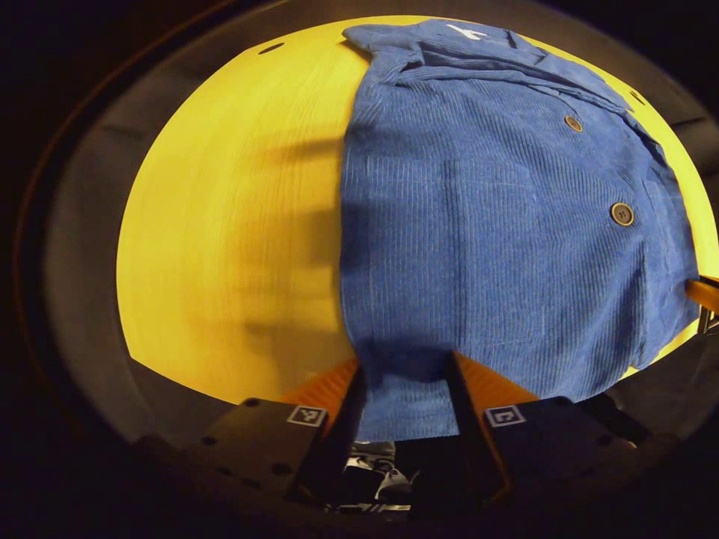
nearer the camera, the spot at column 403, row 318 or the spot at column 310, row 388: spot at column 310, row 388
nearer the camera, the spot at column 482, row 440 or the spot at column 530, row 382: spot at column 482, row 440
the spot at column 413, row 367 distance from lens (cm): 12.9
